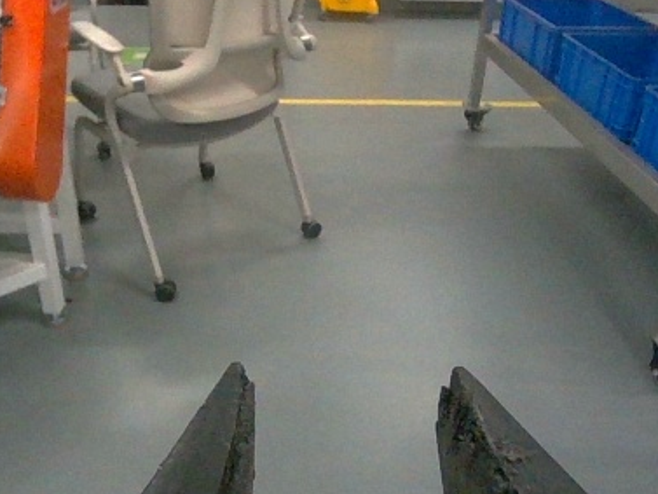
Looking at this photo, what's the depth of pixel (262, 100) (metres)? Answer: 1.75
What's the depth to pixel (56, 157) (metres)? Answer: 1.37
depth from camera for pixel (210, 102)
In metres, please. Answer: 1.65
